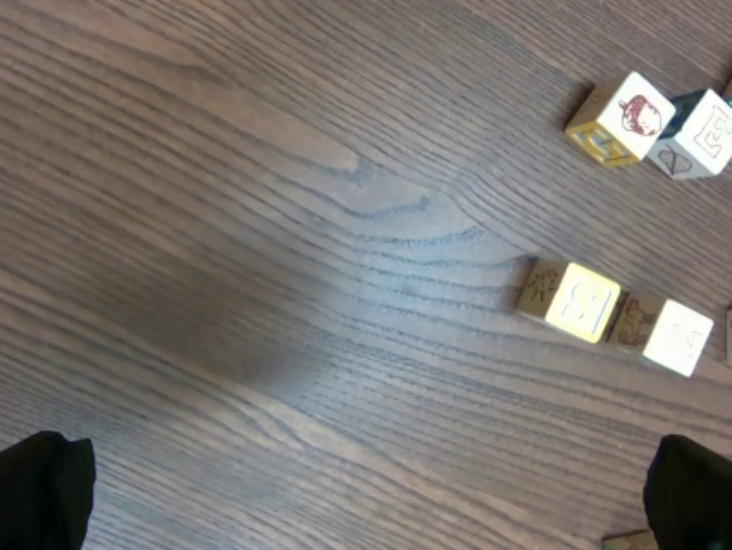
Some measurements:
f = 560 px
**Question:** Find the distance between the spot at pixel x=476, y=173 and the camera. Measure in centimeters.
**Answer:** 28.3 cm.

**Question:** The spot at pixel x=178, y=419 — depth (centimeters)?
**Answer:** 26.2 cm.

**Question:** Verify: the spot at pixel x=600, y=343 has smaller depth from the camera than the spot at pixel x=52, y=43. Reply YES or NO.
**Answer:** NO.

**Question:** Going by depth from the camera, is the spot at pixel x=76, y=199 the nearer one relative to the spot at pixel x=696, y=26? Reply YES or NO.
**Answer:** YES.

